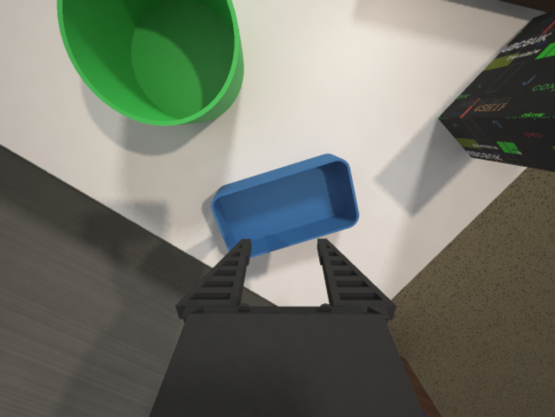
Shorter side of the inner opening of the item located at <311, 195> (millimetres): 54
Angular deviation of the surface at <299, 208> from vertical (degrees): 90
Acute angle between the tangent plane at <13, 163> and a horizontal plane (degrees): 90
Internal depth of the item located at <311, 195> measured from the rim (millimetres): 27
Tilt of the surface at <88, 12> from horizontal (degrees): 89
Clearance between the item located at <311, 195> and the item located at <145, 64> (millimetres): 51
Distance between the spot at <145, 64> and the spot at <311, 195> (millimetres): 159
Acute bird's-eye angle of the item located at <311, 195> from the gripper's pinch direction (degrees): 16
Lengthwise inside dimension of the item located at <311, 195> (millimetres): 105
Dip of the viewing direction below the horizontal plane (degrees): 70
